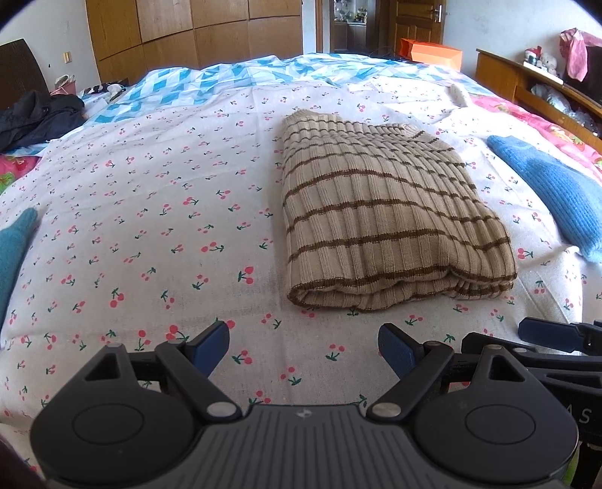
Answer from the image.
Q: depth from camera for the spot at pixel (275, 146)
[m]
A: The camera is 0.338 m from the spot at pixel (275, 146).
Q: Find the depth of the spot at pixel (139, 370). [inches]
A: Maybe 3.1 in.
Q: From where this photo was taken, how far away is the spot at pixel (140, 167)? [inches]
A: I'd say 13.5 in.
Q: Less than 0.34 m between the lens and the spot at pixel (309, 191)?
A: Yes.
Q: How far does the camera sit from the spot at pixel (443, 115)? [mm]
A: The camera is 427 mm from the spot at pixel (443, 115).
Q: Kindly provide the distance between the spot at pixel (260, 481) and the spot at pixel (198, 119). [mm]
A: 483 mm
